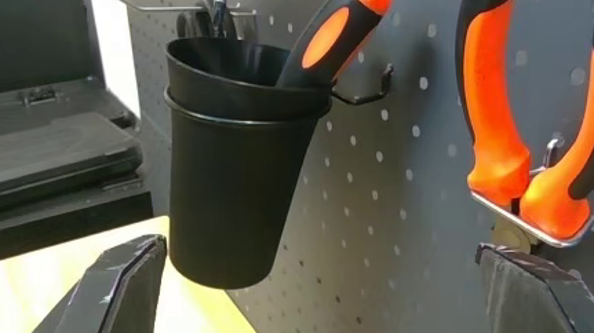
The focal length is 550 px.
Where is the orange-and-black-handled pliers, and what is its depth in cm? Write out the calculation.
Pixel: (336, 32)
Edge pixels: (313, 18), (355, 50)
Size in pixels = sqrt((355 - 313)**2 + (50 - 18)**2) = 53 px
Real size ~ 2.3 cm
Distance = focal length * real size / size in pixels = 550 * 2.3 / 53 = 23.9 cm
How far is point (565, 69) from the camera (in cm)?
19.8
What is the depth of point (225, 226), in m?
0.279
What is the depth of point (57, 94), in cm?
142.8
